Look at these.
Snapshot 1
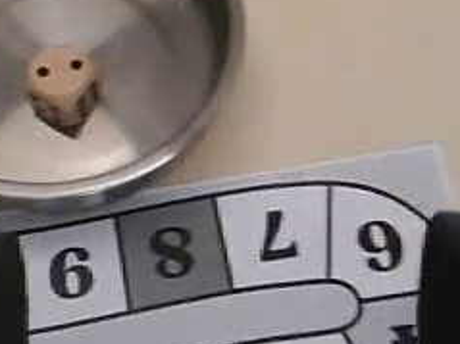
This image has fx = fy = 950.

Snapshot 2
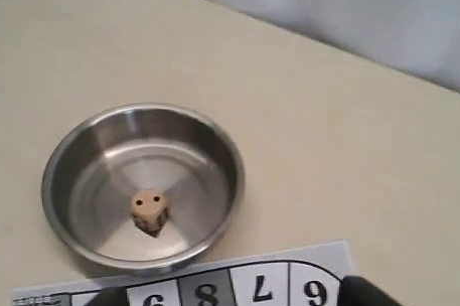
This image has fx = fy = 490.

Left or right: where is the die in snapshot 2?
left
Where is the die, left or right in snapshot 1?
left
